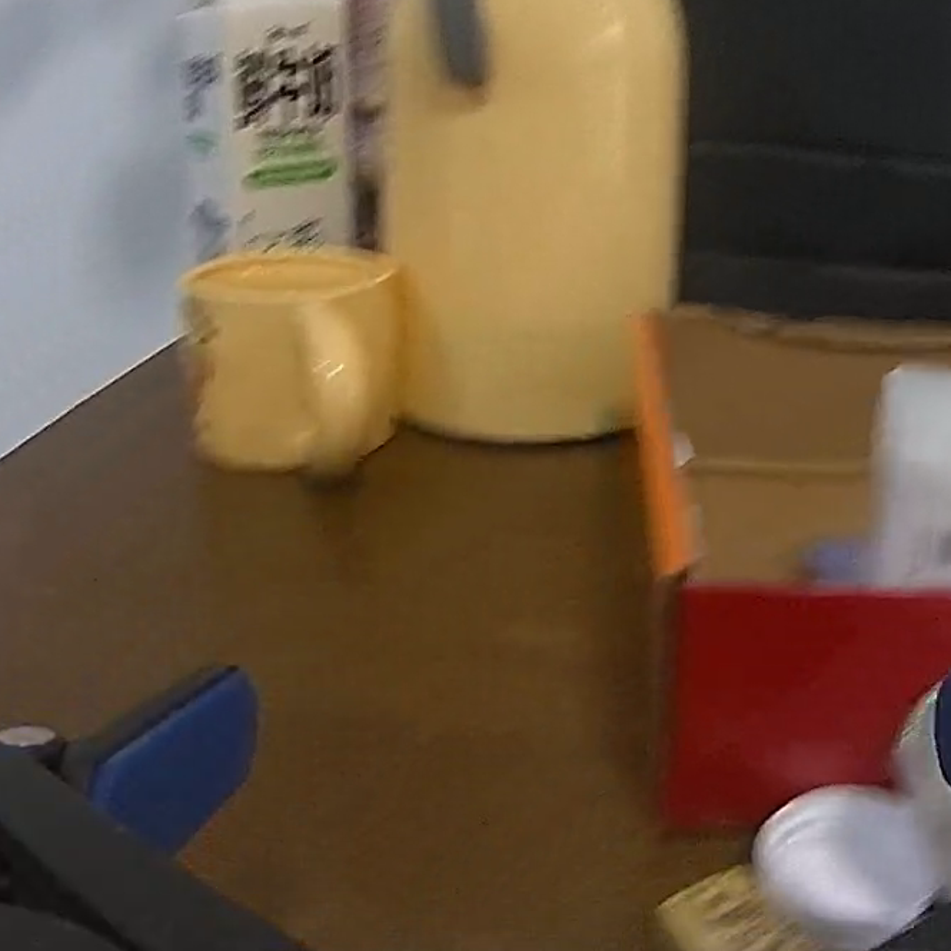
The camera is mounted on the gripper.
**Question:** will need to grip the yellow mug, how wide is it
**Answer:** 9.1 cm.

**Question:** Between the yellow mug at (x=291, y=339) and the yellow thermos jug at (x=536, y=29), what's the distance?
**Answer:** 16.1 cm.

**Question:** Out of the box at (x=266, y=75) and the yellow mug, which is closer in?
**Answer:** The yellow mug.

